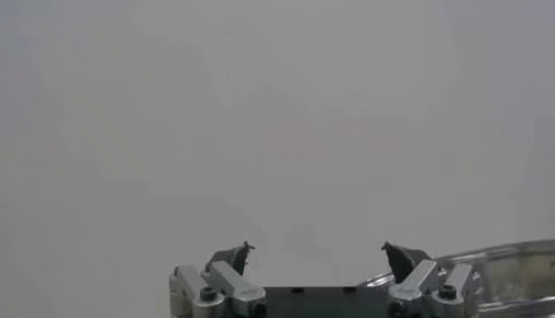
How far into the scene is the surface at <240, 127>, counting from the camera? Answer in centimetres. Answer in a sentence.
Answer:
The z-distance from the camera to the surface at <240, 127> is 69.8 centimetres.
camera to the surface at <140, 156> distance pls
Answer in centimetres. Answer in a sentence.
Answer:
From where the picture was taken, the surface at <140, 156> is about 67.0 centimetres away.
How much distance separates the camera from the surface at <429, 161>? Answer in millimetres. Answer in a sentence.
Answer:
The distance from the camera to the surface at <429, 161> is 731 millimetres.
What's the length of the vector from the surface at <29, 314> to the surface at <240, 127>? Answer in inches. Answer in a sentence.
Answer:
From the surface at <29, 314> to the surface at <240, 127> it is 18.8 inches.
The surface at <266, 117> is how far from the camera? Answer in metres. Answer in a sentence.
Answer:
From the viewpoint of this photo, the surface at <266, 117> is 0.706 metres away.
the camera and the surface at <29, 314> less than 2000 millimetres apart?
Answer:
Yep.
